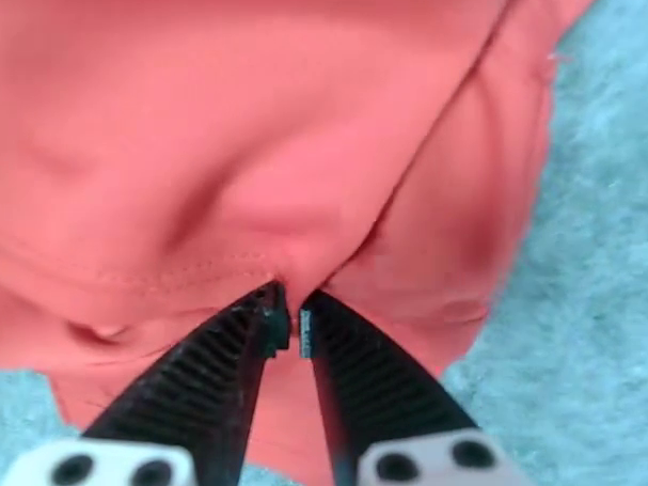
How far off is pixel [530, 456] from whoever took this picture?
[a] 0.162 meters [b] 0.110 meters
[a]
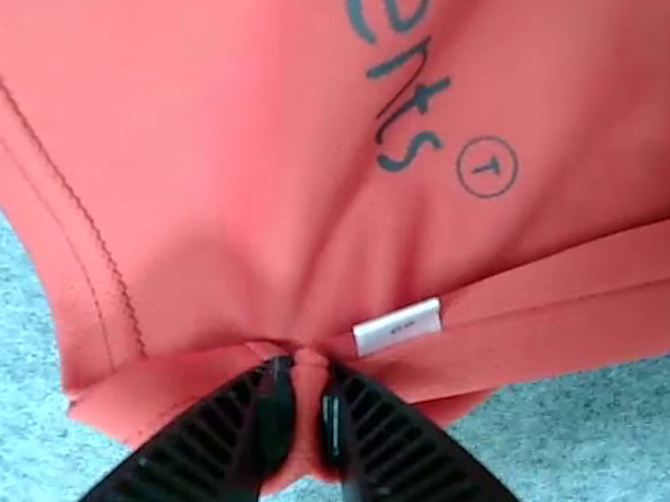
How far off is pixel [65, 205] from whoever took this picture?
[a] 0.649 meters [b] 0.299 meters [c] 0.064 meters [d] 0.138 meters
[d]
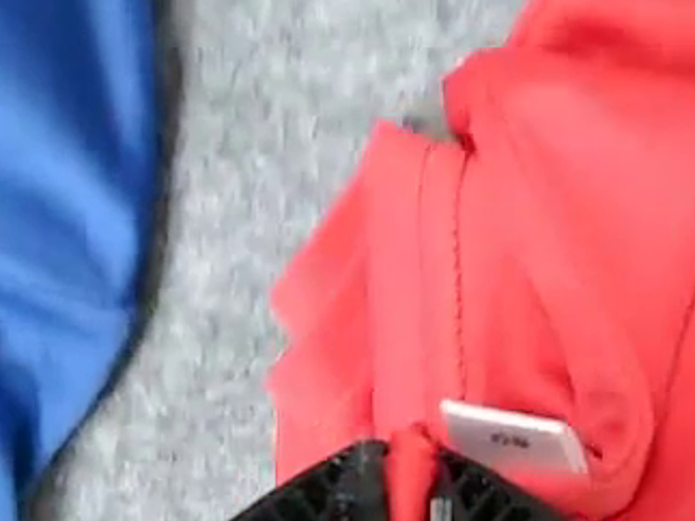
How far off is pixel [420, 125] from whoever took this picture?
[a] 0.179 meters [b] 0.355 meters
[a]
